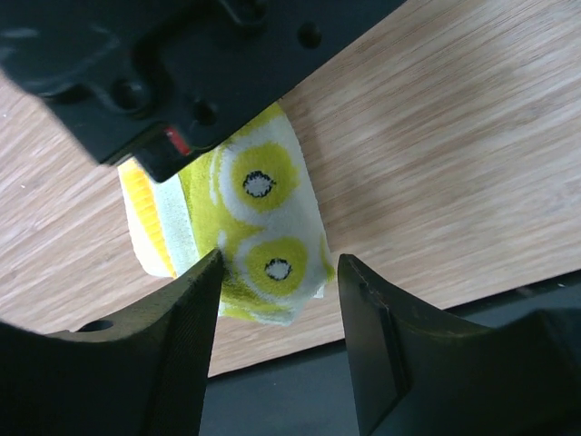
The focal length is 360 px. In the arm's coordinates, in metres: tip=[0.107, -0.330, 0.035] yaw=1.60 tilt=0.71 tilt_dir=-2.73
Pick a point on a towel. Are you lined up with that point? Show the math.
Towel: at (242, 200)
Going straight down, the gripper lands at: (283, 263)
Offset right in the image ≈ -0.012 m
Offset up in the image ≈ 0.028 m
Image right, in the arm's axes = (cos(yaw), sin(yaw)) = (cos(1.60), sin(1.60)) = (-0.029, 1.000)
Image up, in the arm's axes = (-sin(yaw), cos(yaw)) = (-1.000, -0.029)
Move = offset right × image right + offset up × image up = -0.012 × (-0.029, 1.000) + 0.028 × (-1.000, -0.029) = (-0.028, -0.013) m
Goal = tip + move = (0.107, -0.330) + (-0.028, -0.013) = (0.079, -0.343) m
Distance to move = √((-0.028)² + (-0.013)²) = 0.031 m
Lined up (within 0.02 m)? 0.031 ≥ 0.02, so no
